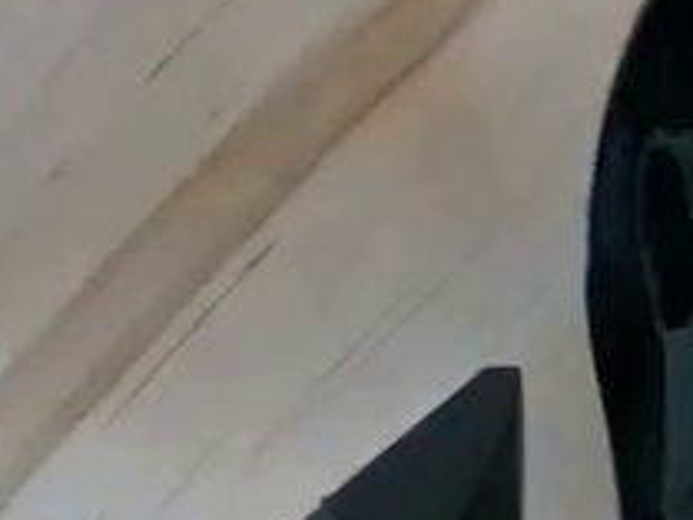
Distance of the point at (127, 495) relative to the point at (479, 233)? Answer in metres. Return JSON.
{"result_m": 0.052}

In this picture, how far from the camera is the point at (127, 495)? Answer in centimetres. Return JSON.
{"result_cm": 13.7}

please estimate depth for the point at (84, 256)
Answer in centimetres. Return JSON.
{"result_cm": 13.0}

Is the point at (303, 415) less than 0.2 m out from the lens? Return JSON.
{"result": true}

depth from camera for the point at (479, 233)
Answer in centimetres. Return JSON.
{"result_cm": 13.3}

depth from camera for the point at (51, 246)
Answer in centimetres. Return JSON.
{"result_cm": 13.0}

